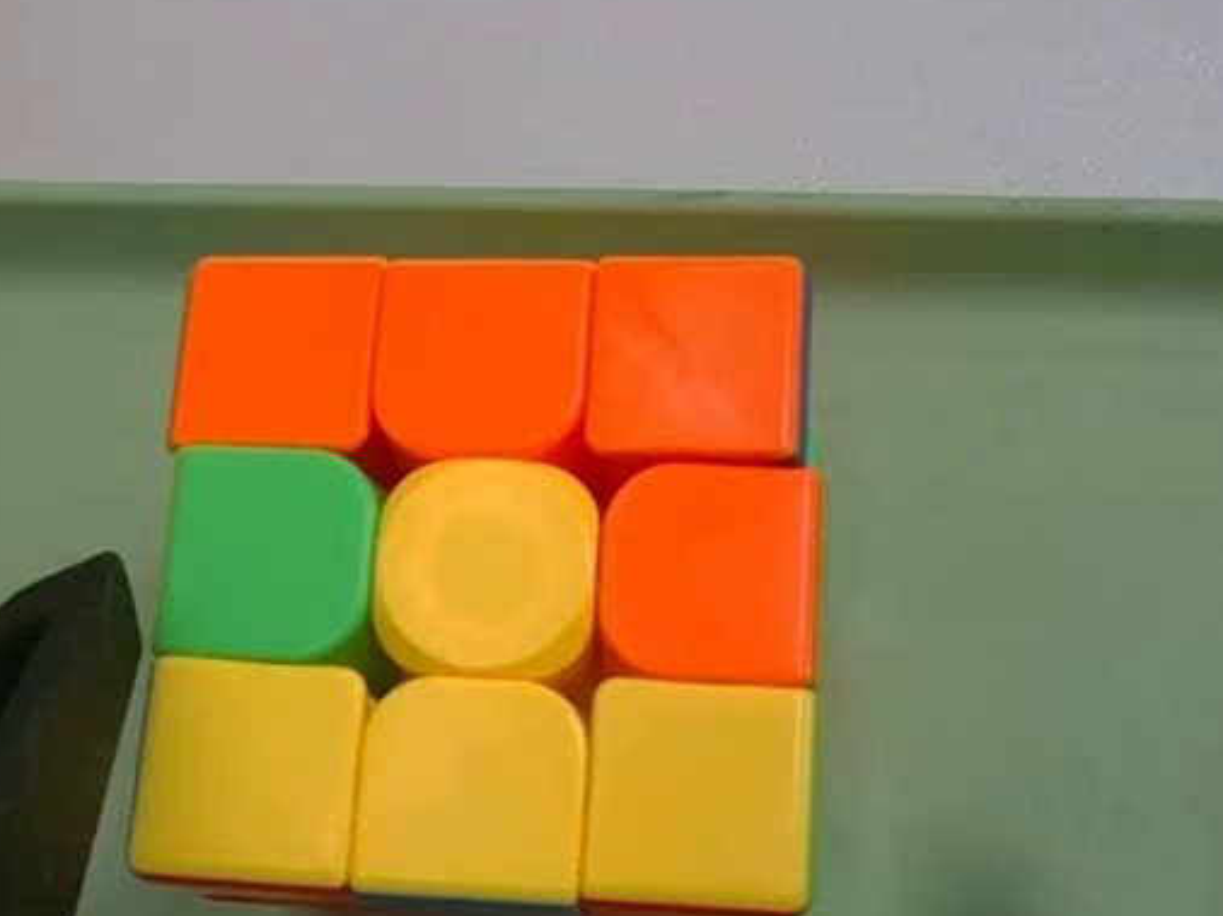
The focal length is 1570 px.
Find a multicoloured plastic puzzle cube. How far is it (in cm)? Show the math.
Location: (479, 569)
Edges: (164, 582), (818, 603)
Size in the image = √((818 - 164)² + (603 - 582)²) = 654 px
Real size ≈ 5.4 cm
Distance from the camera = focal length · real size / size in the image = 1570 · 5.4 / 654 = 13.0 cm
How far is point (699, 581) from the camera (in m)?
0.127
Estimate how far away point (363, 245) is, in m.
0.195
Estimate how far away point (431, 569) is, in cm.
12.9
